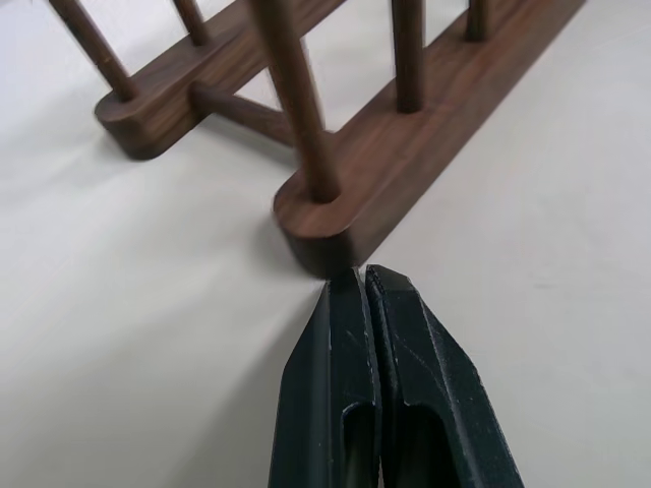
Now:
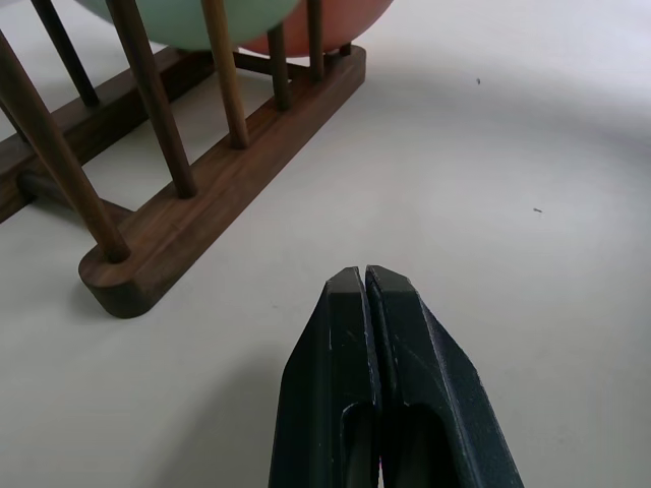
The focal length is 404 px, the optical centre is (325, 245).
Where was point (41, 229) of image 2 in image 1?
[213, 154]
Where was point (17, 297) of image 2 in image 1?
[194, 237]
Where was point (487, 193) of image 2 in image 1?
out of view
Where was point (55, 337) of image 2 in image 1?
[240, 295]
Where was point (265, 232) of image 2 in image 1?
[516, 167]
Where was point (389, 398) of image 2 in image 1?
on the gripper
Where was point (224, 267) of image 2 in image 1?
[460, 217]
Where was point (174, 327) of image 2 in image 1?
hidden
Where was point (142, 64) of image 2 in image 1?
out of view
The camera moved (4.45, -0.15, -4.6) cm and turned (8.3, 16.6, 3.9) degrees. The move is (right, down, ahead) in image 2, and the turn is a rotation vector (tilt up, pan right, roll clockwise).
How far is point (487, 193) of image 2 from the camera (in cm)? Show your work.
In image 1: out of view, so can't triangulate
Depth by eye ≈ 18.5 cm
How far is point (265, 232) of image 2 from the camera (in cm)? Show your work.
In image 1: (516, 167)
Lens distortion: small
With the camera's turn undone = (516, 167) rotated by (-8.3, -16.6, -3.9) degrees = (382, 223)
Parallax in x = 382 - 265 = 117 px
Pixels from centre = 382 - 325 = 57 px
Depth = (focal length * move right - pixels from centre * move ahead) / parallax = (404 * 4.45 - 57 * (-4.6)) / 117 = (1797.8 - (-262.2)) / 117 = 2060 / 117 = 17.6 cm
